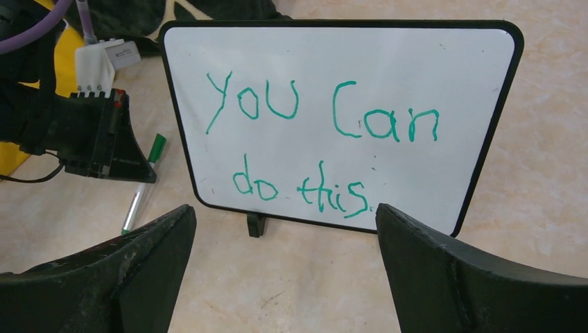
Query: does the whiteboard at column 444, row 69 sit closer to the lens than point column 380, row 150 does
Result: Yes.
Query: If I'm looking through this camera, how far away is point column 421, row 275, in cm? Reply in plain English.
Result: The scene depth at point column 421, row 275 is 9.7 centimetres.
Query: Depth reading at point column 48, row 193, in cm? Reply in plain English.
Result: The depth of point column 48, row 193 is 43.5 centimetres.
